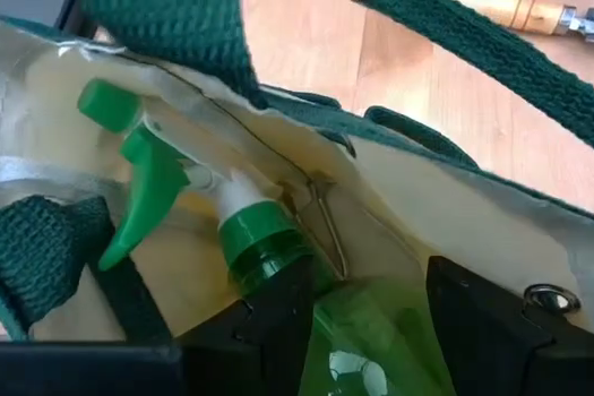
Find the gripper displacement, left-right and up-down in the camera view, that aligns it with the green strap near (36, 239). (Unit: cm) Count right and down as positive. -7.9, -2.0
